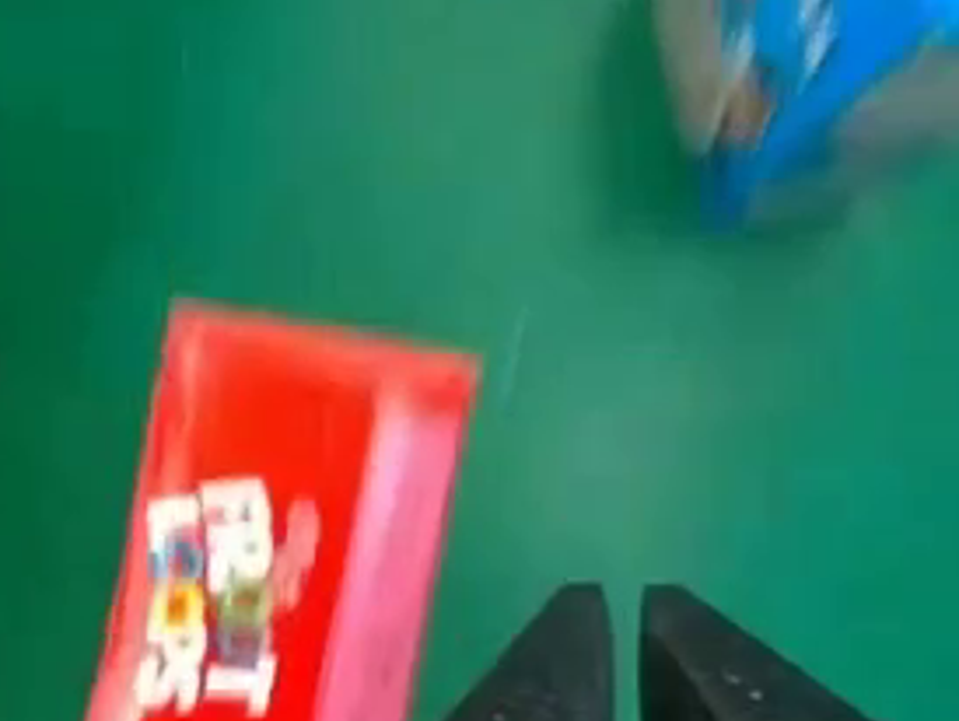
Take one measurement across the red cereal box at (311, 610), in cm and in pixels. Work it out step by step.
Actual span ≈ 4.0 cm
Endpoints: (122, 570), (420, 633)
Span in the image = √((420 - 122)² + (633 - 570)²) = 305 px
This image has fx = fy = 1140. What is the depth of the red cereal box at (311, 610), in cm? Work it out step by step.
Distance from the camera = focal length · actual span / span in the image = 1140 · 4.0 / 305 = 15.0 cm
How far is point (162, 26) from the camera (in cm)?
26.8
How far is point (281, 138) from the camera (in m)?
0.271
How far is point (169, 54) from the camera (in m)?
0.268
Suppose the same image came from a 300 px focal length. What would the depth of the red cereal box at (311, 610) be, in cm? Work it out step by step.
Distance from the camera = focal length · actual span / span in the image = 300 · 4.0 / 305 = 3.9 cm
